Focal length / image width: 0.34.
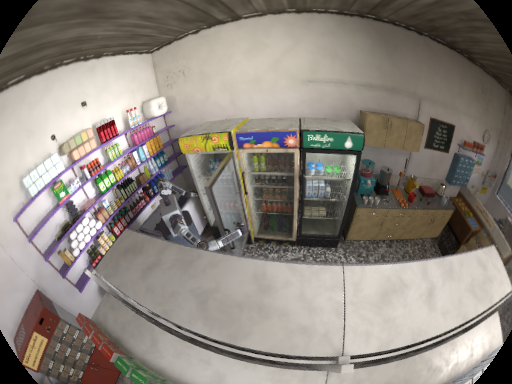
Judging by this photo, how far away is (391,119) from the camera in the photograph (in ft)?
5.479

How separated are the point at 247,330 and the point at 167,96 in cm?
329.5

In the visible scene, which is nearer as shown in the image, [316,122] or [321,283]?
[321,283]

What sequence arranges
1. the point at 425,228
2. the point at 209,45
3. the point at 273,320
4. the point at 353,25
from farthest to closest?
the point at 425,228
the point at 209,45
the point at 353,25
the point at 273,320

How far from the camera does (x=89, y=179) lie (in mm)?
1337

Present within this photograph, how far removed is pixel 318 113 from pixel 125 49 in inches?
118.13

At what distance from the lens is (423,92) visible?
1.425m

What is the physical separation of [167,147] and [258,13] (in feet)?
8.886

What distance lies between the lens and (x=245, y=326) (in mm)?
492

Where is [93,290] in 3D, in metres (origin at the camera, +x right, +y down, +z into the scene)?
(-2.169, 1.315, 1.340)

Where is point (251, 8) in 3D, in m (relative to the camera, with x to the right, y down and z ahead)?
(-0.054, -2.206, 1.272)

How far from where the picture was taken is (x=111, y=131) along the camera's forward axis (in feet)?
5.187

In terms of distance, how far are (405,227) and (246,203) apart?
272.6 cm

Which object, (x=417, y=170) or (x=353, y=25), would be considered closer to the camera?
(x=353, y=25)

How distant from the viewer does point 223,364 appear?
470mm

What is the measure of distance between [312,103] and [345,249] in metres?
2.351

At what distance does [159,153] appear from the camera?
8.254ft

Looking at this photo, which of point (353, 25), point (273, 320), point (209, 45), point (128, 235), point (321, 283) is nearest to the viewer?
point (273, 320)

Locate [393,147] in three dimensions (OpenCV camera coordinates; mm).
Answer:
(1925, -623, 1869)

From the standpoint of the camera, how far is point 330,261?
2455mm

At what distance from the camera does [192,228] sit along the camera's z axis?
178.8 centimetres

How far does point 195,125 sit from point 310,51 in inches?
84.13

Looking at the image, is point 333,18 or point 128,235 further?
point 333,18
